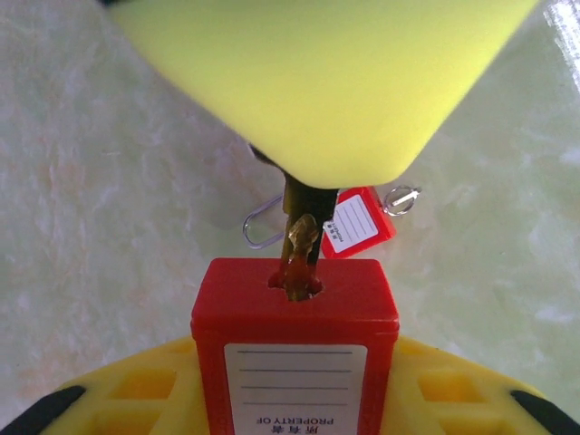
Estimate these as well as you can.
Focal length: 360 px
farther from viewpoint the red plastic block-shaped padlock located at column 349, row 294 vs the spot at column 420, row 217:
spot at column 420, row 217
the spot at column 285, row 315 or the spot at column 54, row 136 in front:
spot at column 285, row 315
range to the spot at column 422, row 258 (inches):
8.9
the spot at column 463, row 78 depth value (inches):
1.4
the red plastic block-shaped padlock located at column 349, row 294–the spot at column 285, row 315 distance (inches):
0.5
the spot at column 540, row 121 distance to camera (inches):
7.8
